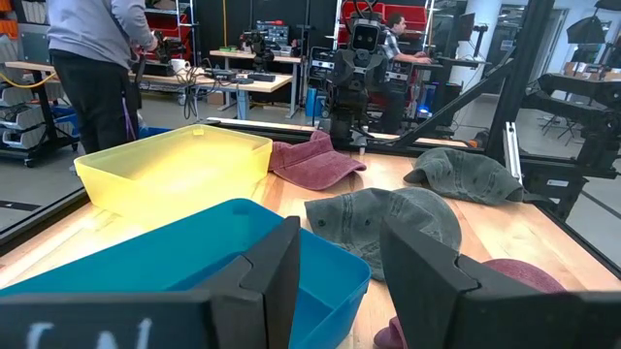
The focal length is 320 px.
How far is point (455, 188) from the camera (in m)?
0.58
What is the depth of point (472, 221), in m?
0.50
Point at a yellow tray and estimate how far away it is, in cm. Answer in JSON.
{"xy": [184, 154], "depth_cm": 62.1}
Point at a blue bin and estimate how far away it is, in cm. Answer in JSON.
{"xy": [167, 260], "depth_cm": 31.7}
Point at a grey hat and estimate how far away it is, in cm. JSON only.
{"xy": [343, 216], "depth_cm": 41.7}
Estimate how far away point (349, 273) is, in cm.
29.4
